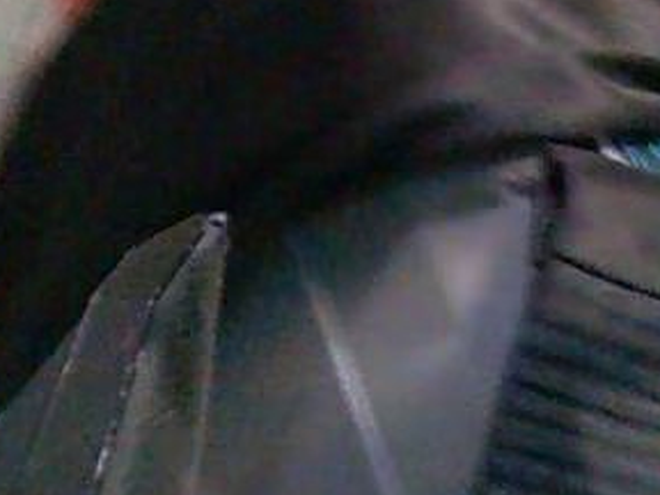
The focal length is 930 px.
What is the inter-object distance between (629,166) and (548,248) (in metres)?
0.020

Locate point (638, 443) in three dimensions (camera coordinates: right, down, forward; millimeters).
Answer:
(42, 26, 127)

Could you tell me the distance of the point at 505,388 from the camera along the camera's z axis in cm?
13.6

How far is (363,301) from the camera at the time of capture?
0.153 m

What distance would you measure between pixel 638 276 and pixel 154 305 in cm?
7.6

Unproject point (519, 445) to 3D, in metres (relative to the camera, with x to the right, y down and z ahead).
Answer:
(0.026, 0.027, 0.131)

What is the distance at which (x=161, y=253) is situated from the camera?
0.325 feet

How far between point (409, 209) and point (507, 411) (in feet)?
0.123

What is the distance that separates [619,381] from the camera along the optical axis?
13.1cm

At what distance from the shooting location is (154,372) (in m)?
0.086

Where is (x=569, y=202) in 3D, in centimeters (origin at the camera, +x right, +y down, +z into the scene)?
(3.7, -0.7, 14.1)

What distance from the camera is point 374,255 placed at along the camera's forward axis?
15.4cm

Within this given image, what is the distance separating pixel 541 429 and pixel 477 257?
0.096ft

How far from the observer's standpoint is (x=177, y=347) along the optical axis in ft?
0.304

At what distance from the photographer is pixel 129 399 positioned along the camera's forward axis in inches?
3.11

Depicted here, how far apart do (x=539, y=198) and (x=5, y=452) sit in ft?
0.315

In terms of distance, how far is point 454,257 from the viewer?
0.487 feet

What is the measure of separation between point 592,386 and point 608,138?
0.044 m
